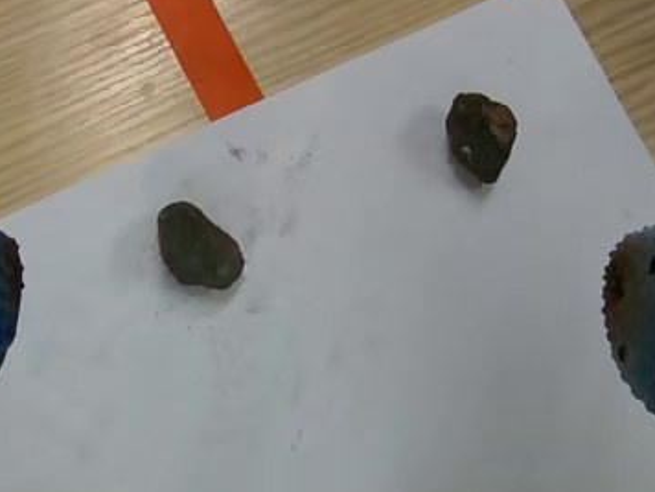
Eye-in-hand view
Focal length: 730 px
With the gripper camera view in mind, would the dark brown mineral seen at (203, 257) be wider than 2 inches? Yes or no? No
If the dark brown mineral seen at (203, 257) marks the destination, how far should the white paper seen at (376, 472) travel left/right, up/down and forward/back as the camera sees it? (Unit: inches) 2.0 inches left, then 2.6 inches up, then 0.5 inches back
